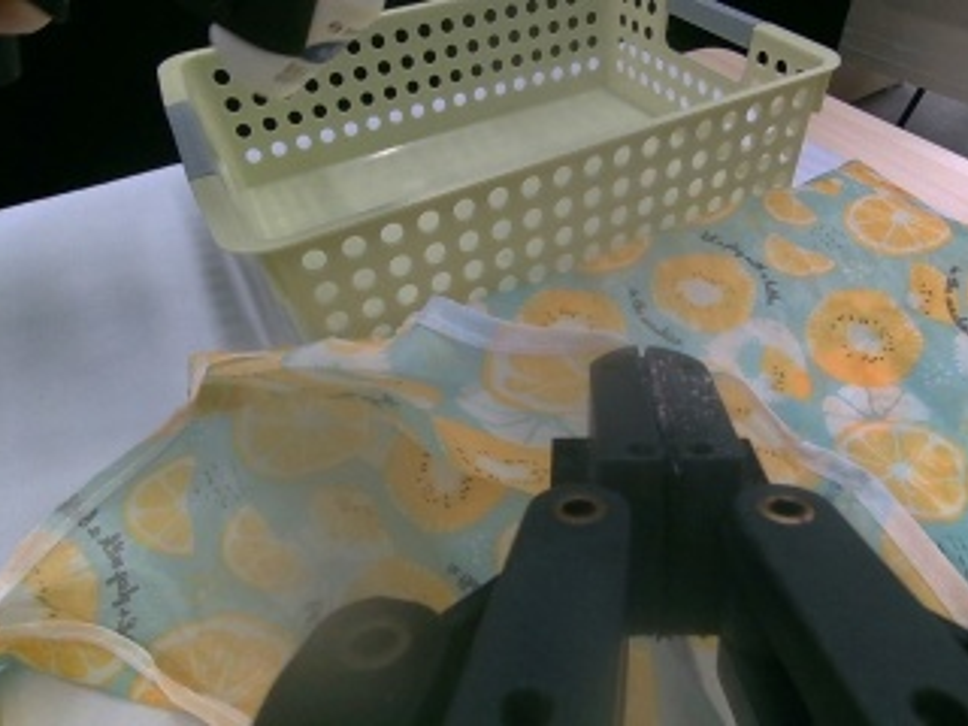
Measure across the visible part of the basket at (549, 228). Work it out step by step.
Actual span ≈ 28.0 cm
Edges: (194, 194), (813, 117)
Span in the image = √((813 - 194)² + (194 - 117)²) = 624 px
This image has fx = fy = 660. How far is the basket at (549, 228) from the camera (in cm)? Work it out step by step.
Depth = focal length · actual span / span in the image = 660 · 28.0 / 624 = 29.6 cm
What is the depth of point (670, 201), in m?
0.317
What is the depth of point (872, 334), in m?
0.282
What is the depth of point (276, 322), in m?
0.318
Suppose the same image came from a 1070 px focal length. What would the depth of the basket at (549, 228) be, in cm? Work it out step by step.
Depth = focal length · actual span / span in the image = 1070 · 28.0 / 624 = 48.0 cm
